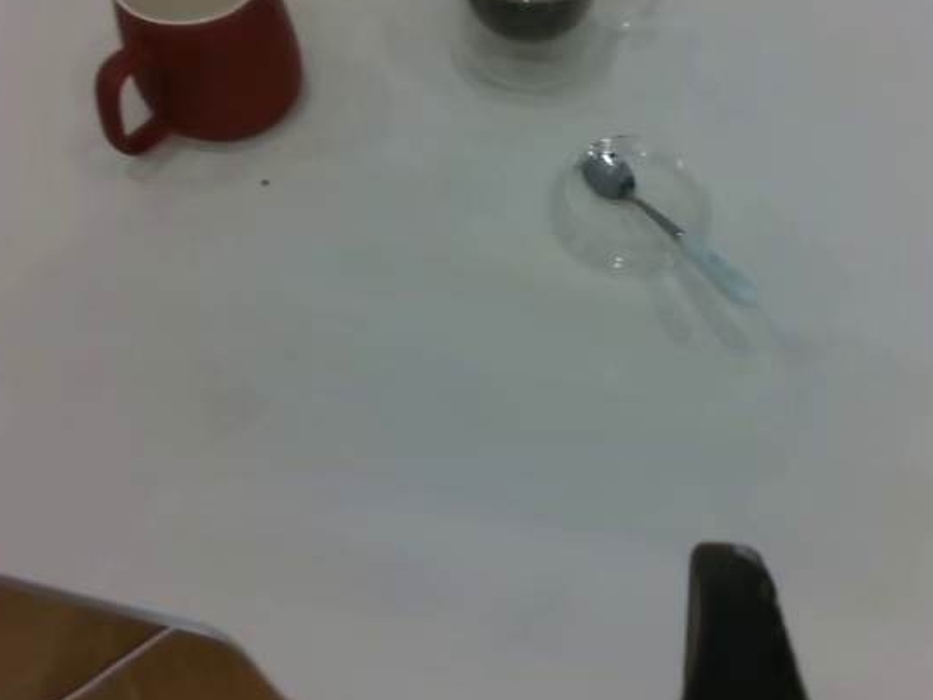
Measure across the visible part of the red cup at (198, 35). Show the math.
Actual size ≈ 8.7 cm
Edges: (121, 47), (289, 22)
Size in pixels = √((289 − 121)² + (47 − 22)²) = 170 px
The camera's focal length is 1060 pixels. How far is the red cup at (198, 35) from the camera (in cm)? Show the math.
Distance = focal length × actual size / size in pixels = 1060 × 8.7 / 170 = 54.2 cm
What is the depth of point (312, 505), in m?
0.490
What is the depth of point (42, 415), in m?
0.515
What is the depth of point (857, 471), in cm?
50.0
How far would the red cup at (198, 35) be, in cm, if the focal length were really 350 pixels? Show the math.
Distance = focal length × actual size / size in pixels = 350 × 8.7 / 170 = 17.9 cm
